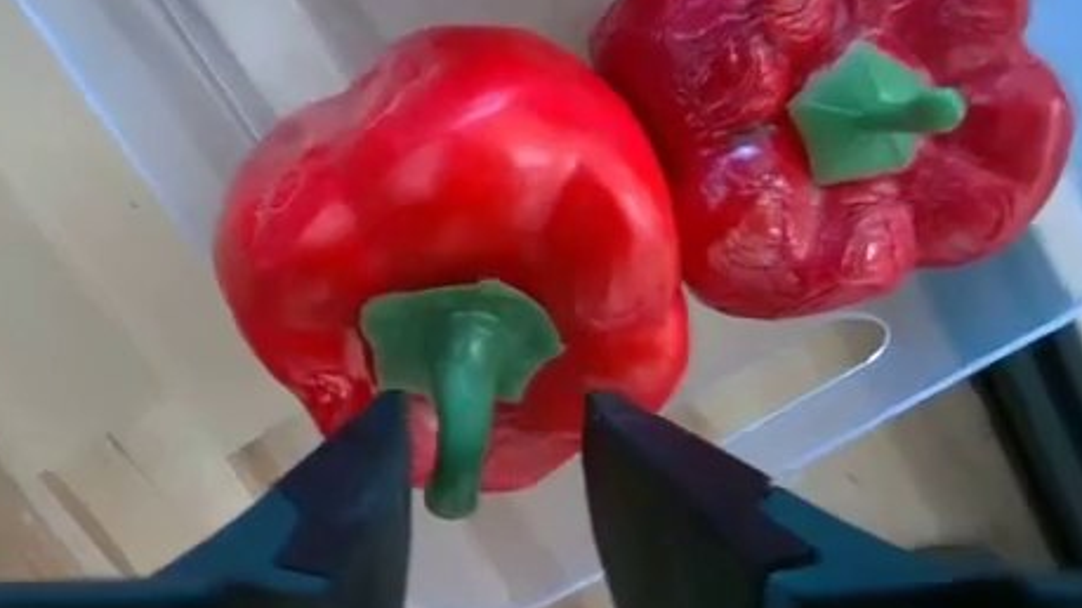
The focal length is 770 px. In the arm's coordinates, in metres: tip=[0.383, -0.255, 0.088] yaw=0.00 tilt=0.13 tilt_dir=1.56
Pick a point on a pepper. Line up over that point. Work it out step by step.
Pepper: pixel (840, 90)
Going straight down, the gripper lands at: (509, 414)
Gap right in the image ≈ 0.052 m
Gap up in the image ≈ 0.047 m
Image right, in the arm's axes = (cos(yaw), sin(yaw)) = (cos(0.00), sin(0.00)) = (1.000, 0.000)
Image up, in the arm's axes = (-sin(yaw), cos(yaw)) = (0.000, 1.000)
Move = gap right * image right + gap up * image up = 0.052 * (1.000, 0.000) + 0.047 * (0.000, 1.000) = (0.052, 0.047) m
Goal = tip + move = (0.383, -0.255) + (0.052, 0.047) = (0.435, -0.208) m
Distance to move = sqrt(0.052^2 + 0.047^2) = 0.070 m
Lined up before moving (within 0.02 m)? 0.070 >= 0.02, so no
